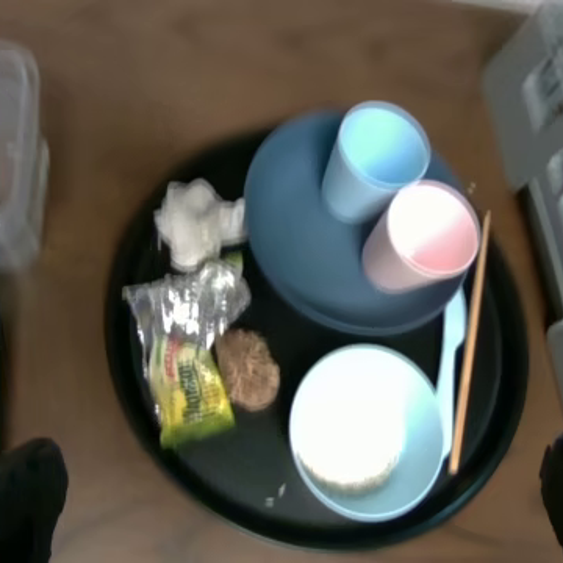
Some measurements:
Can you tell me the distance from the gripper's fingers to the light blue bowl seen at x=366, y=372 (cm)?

Roughly 31.1 cm.

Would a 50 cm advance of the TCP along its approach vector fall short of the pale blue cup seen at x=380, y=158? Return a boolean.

False

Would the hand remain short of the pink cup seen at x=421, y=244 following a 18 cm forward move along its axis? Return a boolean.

True

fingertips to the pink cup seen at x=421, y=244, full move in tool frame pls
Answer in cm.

9.2 cm to the right, 8.0 cm down and 30.7 cm forward.

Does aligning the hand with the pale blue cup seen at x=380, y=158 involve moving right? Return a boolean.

True

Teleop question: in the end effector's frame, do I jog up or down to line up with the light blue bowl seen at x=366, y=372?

Down.

